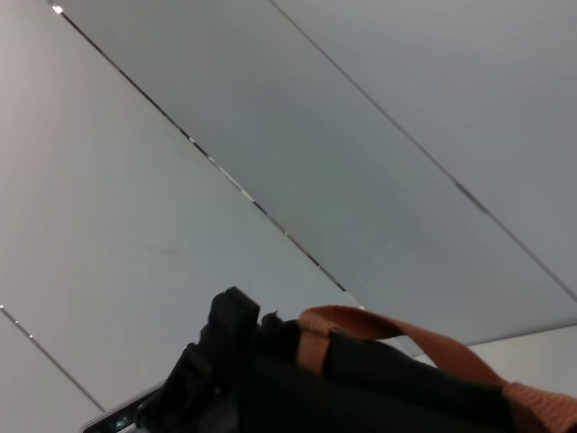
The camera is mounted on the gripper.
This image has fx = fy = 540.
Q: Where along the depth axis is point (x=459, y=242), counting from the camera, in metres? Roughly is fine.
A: Around 0.68 metres.
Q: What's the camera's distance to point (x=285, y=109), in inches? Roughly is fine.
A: Looks like 29 inches.
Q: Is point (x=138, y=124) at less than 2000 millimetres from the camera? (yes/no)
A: Yes
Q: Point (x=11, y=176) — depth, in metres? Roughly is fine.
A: 0.87 metres from the camera.
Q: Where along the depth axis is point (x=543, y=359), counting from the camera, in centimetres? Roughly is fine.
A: Its depth is about 64 centimetres.
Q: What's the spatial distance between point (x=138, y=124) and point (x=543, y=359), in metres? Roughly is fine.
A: Roughly 0.72 metres.
